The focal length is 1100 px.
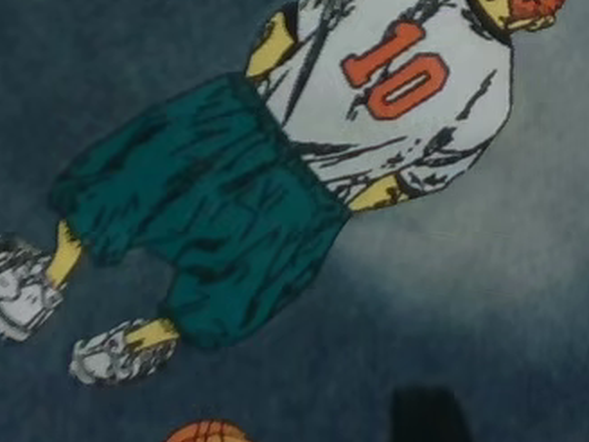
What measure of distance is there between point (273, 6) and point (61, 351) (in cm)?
9.8

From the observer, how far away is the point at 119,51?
264 mm

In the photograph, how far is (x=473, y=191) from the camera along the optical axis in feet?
0.884

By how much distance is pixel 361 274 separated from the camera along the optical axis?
0.884ft

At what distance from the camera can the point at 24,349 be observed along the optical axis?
0.873 ft

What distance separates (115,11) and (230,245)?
2.46 inches

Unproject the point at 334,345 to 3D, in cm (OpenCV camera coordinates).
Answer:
(1.0, 3.1, 27.0)

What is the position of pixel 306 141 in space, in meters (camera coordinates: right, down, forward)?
(0.003, -0.020, 0.267)

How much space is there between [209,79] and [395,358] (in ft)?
0.269

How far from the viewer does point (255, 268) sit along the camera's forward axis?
267 millimetres

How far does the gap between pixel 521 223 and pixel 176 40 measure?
9.5 cm

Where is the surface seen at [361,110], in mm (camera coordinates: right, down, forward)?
(16, -27, 267)

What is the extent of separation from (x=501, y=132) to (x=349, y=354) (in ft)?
0.217

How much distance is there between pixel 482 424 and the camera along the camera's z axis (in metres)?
0.273

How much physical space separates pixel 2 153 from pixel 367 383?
0.105 meters

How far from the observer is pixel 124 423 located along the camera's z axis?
0.268 metres

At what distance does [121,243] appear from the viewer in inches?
10.46

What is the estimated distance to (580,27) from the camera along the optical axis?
267 mm
